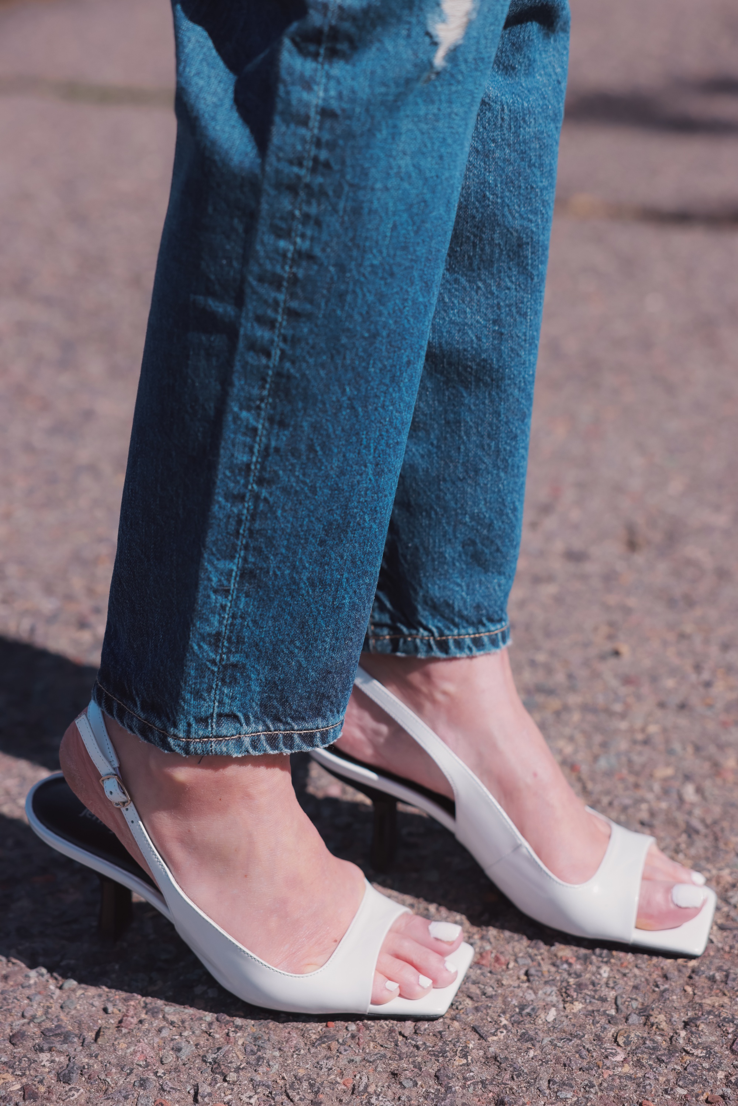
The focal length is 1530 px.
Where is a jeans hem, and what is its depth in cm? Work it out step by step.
Location: (216, 743)
Opposite edges: (99, 706), (335, 739)
Size in the image = √((335 - 99)² + (739 - 706)²) = 238 px
True size ≈ 11.5 cm
Distance from the camera = focal length · true size / size in the image = 1530 · 11.5 / 238 = 73.9 cm
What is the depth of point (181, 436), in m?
0.69
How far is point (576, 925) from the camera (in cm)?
86.5
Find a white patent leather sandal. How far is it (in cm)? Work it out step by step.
Location: (202, 929)
Opposite edges: (32, 790), (440, 1015)
Size in the image = √((440 - 32)² + (1015 - 790)²) = 466 px
True size ≈ 24.1 cm
Distance from the camera = focal length · true size / size in the image = 1530 · 24.1 / 466 = 79.1 cm
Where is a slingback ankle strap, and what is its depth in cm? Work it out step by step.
Location: (103, 755)
Opposite edges: (88, 707), (123, 808)
Size in the image = √((123 - 88)² + (808 - 707)²) = 107 px
True size ≈ 5.4 cm
Distance from the camera = focal length · true size / size in the image = 1530 · 5.4 / 107 = 77.2 cm
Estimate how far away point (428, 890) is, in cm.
92.0
